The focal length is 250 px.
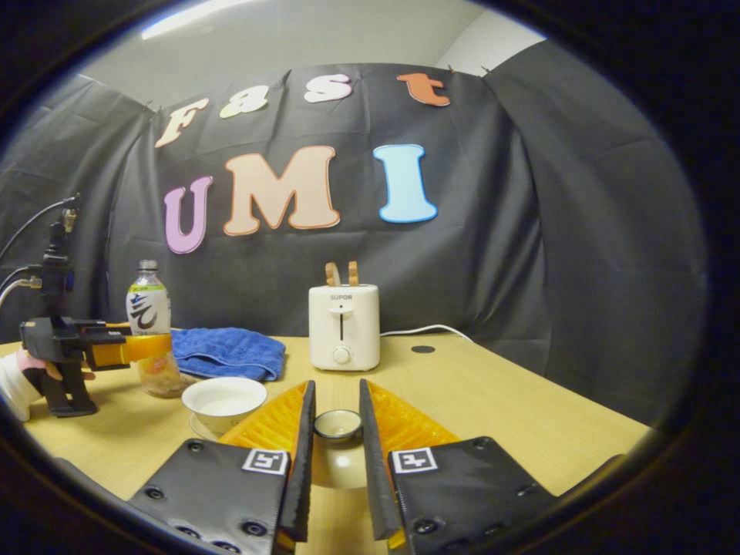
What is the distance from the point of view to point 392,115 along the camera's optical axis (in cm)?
76.2

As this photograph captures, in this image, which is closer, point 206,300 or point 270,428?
point 270,428

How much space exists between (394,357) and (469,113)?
42.18 inches

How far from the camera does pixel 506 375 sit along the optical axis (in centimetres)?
37.7

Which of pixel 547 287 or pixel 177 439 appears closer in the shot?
pixel 177 439

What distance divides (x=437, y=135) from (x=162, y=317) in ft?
3.312

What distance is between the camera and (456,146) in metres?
0.761

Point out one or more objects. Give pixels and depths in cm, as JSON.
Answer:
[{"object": "wooden table", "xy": [502, 401], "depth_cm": 28.6}]

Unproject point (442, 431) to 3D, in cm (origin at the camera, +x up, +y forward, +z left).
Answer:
(-7.0, 7.9, -3.2)

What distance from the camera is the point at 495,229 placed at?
2.485ft

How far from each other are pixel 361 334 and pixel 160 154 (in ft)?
4.300

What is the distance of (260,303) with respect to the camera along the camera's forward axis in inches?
30.07

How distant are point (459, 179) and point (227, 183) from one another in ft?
2.714

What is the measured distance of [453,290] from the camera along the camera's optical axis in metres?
0.765

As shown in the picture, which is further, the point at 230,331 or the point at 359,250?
the point at 359,250

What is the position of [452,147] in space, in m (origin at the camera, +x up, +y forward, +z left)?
(0.539, 0.761, -0.318)

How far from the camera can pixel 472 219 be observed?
746mm

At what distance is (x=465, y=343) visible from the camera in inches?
24.53
